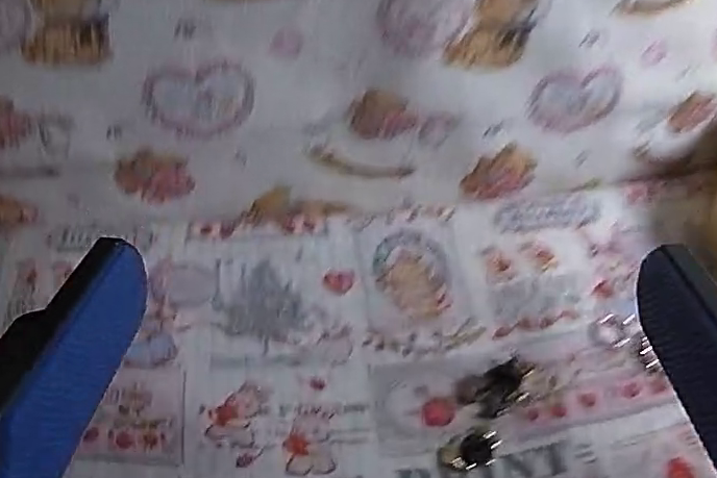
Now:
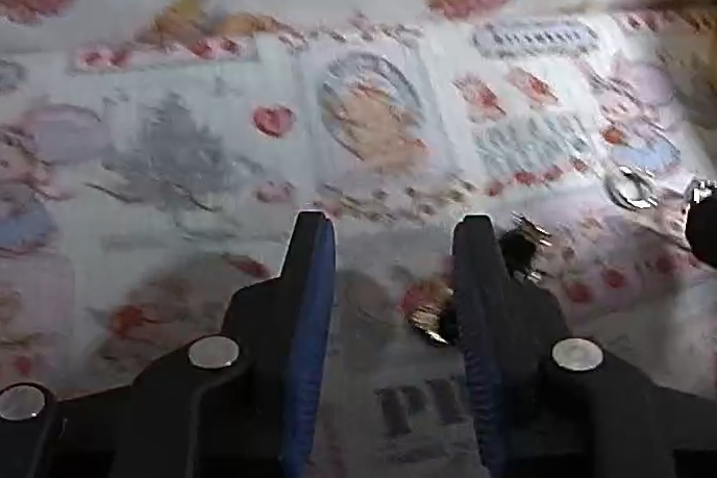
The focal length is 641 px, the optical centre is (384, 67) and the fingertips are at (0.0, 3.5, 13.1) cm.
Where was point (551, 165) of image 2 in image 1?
[547, 314]
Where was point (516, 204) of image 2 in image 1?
[516, 344]
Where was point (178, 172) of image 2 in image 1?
[267, 315]
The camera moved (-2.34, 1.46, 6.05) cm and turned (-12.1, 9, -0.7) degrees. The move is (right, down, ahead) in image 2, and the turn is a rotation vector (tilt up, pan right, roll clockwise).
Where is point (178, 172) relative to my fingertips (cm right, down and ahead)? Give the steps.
Same point in image 1: (267, 315)
Lens distortion: noticeable, but triangulation still works here
Without the rotation = (267, 315) rotated by (12.1, -9, 0.7) degrees = (166, 174)
Parallax in x = 166 − 178 = -12 px
Pixels from centre = 166 − 384 = -218 px
Depth = (focal length × move right − pixels from centre × move ahead) ÷ parallax = (641 × (-2.34) − (-218) × 6.05) ÷ (-12) = (-1499.94 − (-1318.9)) ÷ (-12) = -181.04 ÷ (-12) = 15.1 cm
Right of the camera ≈ -5.0 cm
Down from the camera ≈ 2.6 cm
Offset = (right, down, depth) − fingertips = (-5.0, 2.6, 15.1) − (0.0, 3.5, 13.1) = (-5.0, -0.9, 2.0) cm
Between the fingers? no
